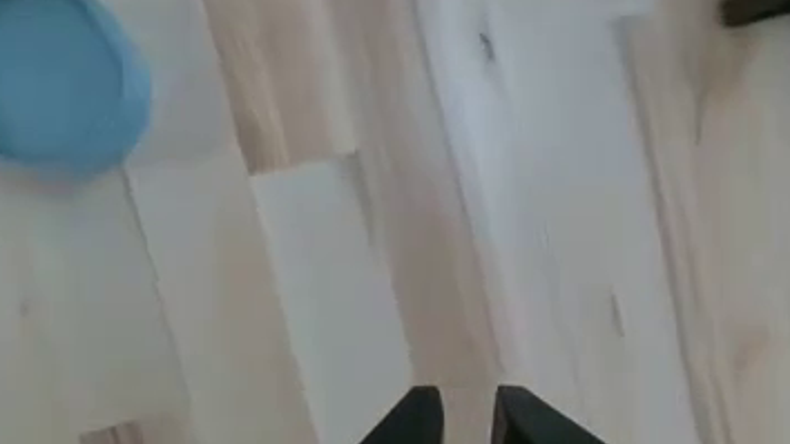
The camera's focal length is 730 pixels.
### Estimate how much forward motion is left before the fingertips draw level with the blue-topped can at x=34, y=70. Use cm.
15.8

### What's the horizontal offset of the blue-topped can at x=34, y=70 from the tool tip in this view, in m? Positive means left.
0.136

